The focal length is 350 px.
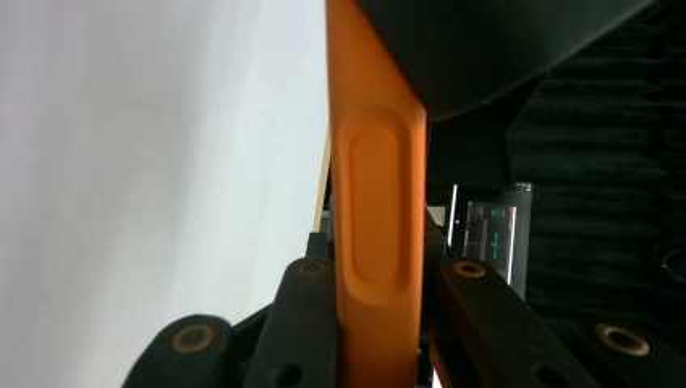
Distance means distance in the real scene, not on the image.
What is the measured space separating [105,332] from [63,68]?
11.1 cm

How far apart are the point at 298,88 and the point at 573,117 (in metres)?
2.104

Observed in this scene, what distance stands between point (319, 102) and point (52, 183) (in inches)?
11.55

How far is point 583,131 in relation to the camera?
6.294 feet

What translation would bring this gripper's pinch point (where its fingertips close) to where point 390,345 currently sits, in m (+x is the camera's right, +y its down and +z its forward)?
(-0.001, 0.018, -0.056)

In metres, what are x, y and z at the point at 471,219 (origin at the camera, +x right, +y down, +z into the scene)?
(0.584, 0.117, 1.587)

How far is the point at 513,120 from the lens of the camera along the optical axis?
1.788 metres

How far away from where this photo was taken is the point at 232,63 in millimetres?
225

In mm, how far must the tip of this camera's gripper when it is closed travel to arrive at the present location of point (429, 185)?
1558

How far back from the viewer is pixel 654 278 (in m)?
1.777

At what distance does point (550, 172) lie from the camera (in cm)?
192.2

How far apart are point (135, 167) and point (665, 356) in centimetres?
18.3

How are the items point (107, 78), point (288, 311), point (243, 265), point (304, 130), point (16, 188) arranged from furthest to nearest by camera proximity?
point (304, 130) → point (243, 265) → point (107, 78) → point (16, 188) → point (288, 311)

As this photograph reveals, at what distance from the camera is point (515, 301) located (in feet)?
0.199

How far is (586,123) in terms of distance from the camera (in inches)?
75.60

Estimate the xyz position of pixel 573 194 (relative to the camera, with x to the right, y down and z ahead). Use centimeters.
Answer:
(125.0, 0.9, 188.8)

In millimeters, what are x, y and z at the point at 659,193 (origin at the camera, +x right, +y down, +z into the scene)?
(1655, 0, 1822)

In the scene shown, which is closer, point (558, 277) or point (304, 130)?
point (304, 130)

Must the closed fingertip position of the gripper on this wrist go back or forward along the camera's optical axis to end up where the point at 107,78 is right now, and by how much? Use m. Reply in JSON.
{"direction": "forward", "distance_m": 0.030}

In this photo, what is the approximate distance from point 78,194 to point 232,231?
0.118 m

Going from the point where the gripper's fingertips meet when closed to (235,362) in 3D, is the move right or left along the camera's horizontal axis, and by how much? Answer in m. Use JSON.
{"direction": "left", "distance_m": 0.026}

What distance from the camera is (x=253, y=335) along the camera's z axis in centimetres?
6.3

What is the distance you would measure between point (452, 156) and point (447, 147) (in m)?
0.062

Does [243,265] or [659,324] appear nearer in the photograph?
[243,265]

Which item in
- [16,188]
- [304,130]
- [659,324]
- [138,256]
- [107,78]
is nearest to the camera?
[16,188]

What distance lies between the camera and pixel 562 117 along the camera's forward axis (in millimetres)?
1945

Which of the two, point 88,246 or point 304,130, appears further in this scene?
point 304,130
